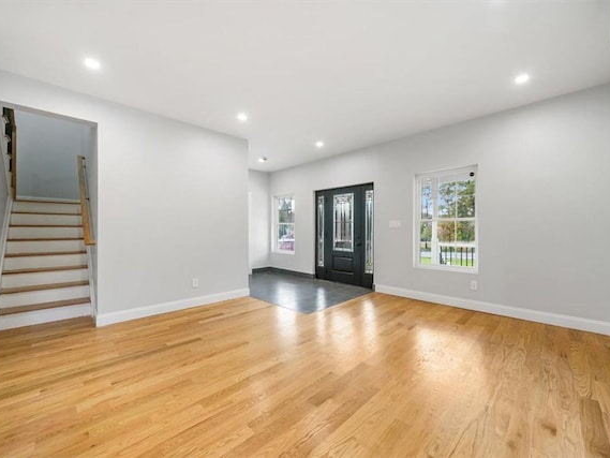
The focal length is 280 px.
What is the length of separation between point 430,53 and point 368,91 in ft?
2.62

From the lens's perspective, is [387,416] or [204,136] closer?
[387,416]

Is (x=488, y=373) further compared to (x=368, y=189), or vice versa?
(x=368, y=189)

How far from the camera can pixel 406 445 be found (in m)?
1.45

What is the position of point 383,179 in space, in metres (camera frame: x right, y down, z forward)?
(1.41, -0.89, 4.90)

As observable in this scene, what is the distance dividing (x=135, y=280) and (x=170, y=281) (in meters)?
0.44

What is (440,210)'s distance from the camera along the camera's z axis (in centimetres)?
431

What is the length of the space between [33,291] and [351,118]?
181 inches

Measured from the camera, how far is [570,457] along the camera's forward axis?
1360 mm

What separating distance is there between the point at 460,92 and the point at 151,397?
4081mm

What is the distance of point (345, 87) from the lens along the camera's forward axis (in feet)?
9.91

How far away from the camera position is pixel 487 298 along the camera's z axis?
3675mm

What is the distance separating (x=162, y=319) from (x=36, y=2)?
316 cm

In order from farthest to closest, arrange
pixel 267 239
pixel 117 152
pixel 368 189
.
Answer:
1. pixel 267 239
2. pixel 368 189
3. pixel 117 152

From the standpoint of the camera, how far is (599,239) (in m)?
2.91

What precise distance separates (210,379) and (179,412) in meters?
0.39

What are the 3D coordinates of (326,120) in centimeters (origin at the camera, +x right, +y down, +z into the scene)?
(31, -156, 395)

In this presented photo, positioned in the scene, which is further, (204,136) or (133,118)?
(204,136)

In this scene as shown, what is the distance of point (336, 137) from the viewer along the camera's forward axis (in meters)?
4.68

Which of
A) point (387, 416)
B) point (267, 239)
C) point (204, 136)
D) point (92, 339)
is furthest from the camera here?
point (267, 239)

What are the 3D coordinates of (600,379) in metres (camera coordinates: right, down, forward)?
(2.28, 1.15, 2.06)

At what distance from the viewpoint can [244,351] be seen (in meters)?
2.62

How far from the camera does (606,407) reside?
1.73 m
